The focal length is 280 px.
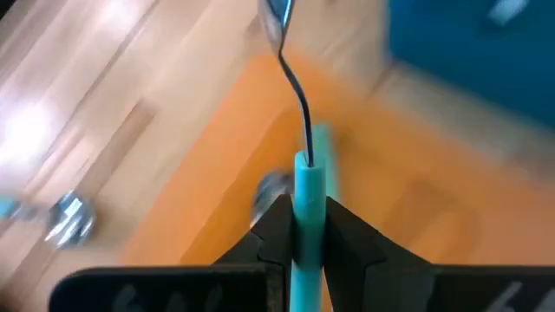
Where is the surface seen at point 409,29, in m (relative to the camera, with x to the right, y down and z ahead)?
(0.100, -0.100, 0.215)

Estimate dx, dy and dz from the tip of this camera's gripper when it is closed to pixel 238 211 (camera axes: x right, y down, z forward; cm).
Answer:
(-4.2, 2.1, 10.5)

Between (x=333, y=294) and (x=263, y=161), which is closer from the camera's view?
(x=333, y=294)

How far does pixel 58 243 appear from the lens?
21.9 centimetres

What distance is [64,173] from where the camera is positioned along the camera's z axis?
24.3 cm

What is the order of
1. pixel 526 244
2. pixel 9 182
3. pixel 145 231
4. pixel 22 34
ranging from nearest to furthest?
pixel 526 244 → pixel 145 231 → pixel 9 182 → pixel 22 34

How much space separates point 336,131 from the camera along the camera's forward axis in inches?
8.38

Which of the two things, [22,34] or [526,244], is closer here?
[526,244]

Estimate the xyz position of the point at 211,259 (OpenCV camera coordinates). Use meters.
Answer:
(-0.052, 0.077, 0.212)

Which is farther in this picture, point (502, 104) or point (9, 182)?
point (9, 182)

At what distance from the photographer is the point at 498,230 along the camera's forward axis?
0.186 m

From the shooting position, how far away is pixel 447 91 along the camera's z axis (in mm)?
205

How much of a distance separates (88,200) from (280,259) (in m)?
0.238

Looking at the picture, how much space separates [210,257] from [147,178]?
83 millimetres

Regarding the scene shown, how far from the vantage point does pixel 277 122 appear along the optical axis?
0.724 ft

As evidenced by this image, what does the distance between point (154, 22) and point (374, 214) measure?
24.9 centimetres

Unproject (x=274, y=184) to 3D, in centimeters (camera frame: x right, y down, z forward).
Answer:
(-0.4, 1.8, 19.6)

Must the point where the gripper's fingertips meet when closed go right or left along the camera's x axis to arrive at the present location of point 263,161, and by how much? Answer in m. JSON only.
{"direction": "left", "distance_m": 0.023}

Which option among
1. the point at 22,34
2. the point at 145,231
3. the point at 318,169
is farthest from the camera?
the point at 22,34

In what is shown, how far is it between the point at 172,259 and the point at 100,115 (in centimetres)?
14.2

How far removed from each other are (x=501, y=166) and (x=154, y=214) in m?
0.259

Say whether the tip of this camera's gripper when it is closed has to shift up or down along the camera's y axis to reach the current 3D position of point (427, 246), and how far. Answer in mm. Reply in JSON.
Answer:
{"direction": "down", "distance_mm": 41}

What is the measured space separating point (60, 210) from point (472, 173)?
31.7 centimetres

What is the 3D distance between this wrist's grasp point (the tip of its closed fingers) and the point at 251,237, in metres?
0.041

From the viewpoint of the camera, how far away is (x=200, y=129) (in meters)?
0.230

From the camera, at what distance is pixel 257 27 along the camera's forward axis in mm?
236

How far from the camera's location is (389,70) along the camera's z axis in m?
0.214
